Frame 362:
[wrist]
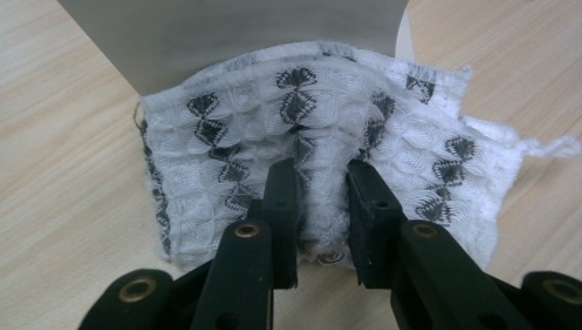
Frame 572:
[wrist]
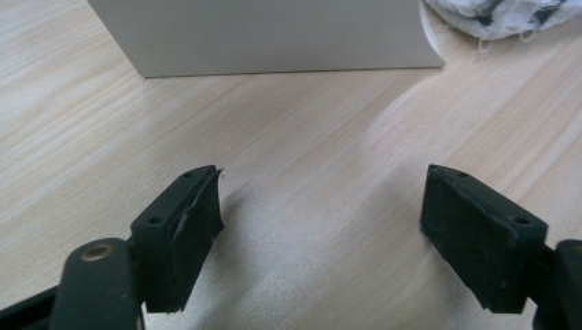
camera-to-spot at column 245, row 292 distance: 9.9 cm
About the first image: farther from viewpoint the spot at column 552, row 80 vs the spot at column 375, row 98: the spot at column 552, row 80
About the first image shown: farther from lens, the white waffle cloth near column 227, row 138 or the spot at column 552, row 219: the spot at column 552, row 219
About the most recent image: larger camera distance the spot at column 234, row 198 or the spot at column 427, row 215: the spot at column 234, row 198
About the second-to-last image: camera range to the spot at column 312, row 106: 9.5 cm
